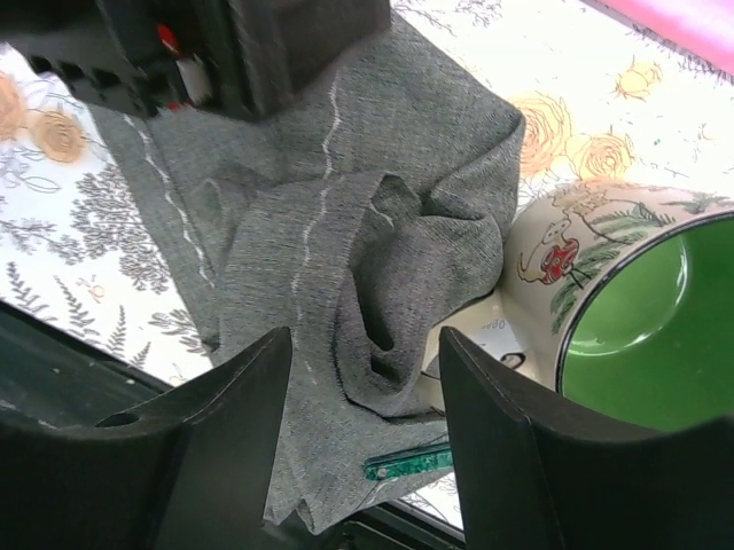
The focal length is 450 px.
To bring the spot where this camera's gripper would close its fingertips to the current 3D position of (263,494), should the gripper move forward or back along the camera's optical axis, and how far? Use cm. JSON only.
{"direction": "back", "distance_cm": 3.5}

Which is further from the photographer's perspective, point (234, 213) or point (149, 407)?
point (234, 213)

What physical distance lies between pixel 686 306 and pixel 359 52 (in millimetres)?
209

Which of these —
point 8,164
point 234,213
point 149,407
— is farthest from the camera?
point 8,164

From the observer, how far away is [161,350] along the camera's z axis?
0.927 feet

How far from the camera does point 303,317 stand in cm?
17.7

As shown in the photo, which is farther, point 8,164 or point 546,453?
point 8,164

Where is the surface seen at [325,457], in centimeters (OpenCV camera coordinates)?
(-2.5, 10.7, 26.9)

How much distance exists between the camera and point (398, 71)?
219mm

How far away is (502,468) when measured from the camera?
8.1 cm

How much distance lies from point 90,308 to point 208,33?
23.5 centimetres

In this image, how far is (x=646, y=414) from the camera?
0.211m

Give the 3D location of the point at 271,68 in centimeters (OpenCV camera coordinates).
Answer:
(-2.3, -5.0, 10.6)

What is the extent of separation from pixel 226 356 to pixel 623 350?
0.703ft

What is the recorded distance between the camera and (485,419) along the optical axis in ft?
0.303

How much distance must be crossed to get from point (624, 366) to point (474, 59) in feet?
0.583

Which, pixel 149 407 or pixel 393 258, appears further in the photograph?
pixel 393 258

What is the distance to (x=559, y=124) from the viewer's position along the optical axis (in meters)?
0.224

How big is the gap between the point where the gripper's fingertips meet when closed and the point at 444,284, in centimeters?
4.9

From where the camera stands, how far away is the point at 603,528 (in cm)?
5.3

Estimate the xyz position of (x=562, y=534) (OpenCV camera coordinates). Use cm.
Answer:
(2.7, 3.6, 6.3)

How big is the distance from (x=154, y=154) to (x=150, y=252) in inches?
2.24

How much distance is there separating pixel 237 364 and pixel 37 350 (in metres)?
0.263

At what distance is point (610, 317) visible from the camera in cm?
24.2

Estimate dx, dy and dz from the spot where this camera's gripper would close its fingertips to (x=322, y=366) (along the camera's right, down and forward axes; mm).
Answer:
(-16, 14, 25)

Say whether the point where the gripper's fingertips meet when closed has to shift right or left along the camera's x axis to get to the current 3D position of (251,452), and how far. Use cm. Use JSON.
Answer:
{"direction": "left", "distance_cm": 2.5}

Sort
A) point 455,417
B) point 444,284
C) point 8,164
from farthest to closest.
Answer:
point 8,164
point 444,284
point 455,417
